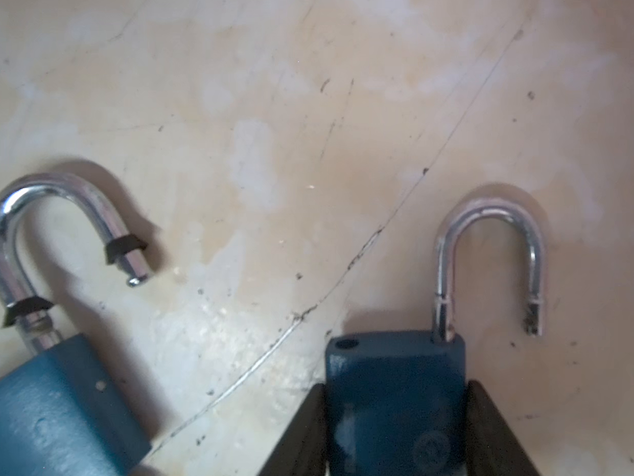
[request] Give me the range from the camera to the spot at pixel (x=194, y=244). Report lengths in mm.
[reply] 112 mm
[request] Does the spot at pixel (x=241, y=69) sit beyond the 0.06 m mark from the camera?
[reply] Yes
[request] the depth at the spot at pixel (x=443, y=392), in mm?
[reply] 84 mm
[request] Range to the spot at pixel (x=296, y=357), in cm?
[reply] 10.9 cm
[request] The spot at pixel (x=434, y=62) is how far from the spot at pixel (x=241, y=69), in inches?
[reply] 2.2 in
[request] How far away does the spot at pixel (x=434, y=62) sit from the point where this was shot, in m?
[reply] 0.087 m
